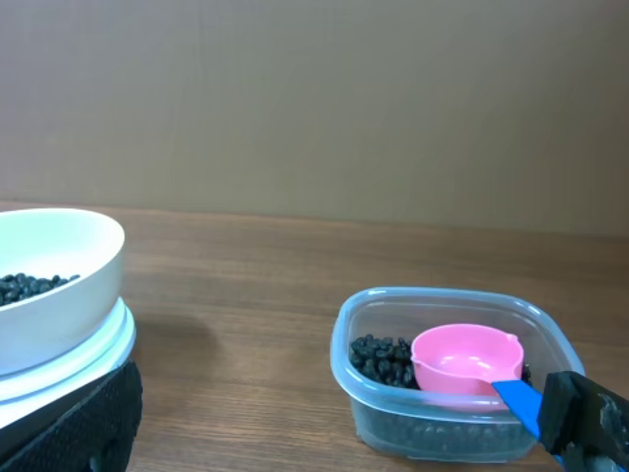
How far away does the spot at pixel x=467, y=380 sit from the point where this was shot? about 252 millimetres
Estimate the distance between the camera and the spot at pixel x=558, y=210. about 597 millimetres
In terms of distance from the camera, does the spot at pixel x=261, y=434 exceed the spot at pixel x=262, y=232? no
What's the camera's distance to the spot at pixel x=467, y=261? about 528 millimetres
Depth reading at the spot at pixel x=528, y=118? about 550 millimetres
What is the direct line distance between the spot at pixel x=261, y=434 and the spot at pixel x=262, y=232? about 329 millimetres
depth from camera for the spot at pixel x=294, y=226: about 616 millimetres
